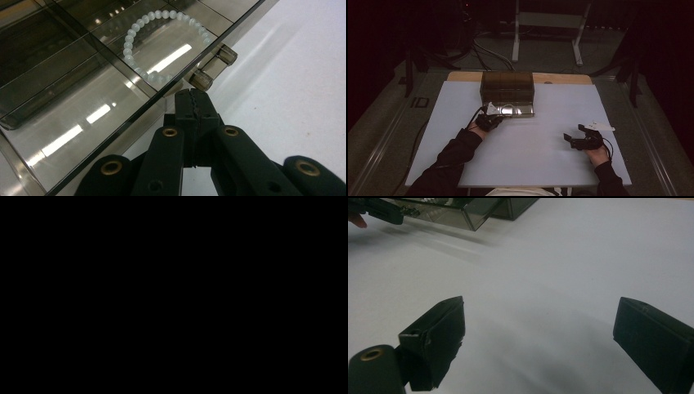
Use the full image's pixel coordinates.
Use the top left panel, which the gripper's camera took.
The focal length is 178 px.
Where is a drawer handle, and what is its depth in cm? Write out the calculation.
Pixel: (212, 68)
Edges: (194, 86), (231, 49)
Size in pixels = √((231 − 194)² + (86 − 49)²) = 52 px
Actual size ≈ 2.9 cm
Depth = focal length × actual size / size in pixels = 178 × 2.9 / 52 = 9.9 cm
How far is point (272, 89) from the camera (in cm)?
14.4
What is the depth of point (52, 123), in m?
0.137
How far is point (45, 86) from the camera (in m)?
0.136
